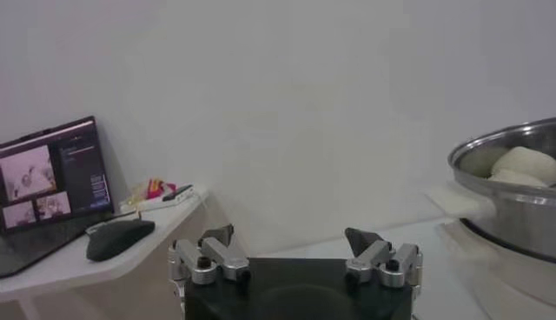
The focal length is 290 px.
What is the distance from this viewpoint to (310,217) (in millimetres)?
695

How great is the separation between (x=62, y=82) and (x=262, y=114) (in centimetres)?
51.4

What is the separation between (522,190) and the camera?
10.25 inches

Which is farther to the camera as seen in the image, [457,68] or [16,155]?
[16,155]

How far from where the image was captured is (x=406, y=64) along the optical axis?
0.596 meters

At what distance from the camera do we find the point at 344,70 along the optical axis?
2.018 feet

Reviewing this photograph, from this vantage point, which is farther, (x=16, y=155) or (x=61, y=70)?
(x=16, y=155)

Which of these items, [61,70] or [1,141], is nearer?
[61,70]

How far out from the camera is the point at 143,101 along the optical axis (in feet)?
2.253

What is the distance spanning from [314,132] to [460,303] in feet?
1.331

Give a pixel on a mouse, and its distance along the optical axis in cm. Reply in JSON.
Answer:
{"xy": [119, 239], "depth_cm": 44.2}

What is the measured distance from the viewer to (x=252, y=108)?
0.657 meters

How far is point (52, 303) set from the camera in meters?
0.863

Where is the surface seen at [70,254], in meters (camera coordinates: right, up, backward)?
(-0.369, -0.164, -0.500)

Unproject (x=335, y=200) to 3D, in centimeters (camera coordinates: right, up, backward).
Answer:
(13.4, -9.3, -67.7)

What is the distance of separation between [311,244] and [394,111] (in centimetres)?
36.7

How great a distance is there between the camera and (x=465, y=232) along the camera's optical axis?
0.353m

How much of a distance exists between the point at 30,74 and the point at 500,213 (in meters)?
0.989
